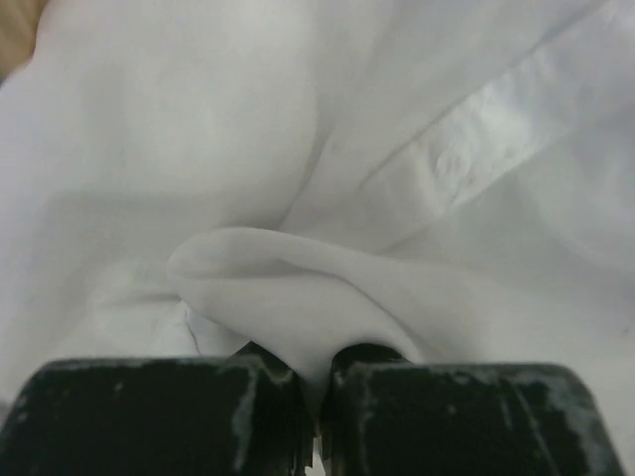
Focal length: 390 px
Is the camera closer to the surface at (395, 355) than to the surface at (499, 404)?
No.
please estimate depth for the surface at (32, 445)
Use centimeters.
3.0 centimetres.
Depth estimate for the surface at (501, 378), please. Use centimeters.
3.4 centimetres.
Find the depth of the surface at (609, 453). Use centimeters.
3.0 centimetres.
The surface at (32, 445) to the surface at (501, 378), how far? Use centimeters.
3.9 centimetres.
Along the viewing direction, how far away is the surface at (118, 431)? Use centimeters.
3.1 centimetres.
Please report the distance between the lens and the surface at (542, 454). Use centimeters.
3.0 centimetres.
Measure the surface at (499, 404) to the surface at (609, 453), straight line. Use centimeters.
0.8 centimetres.
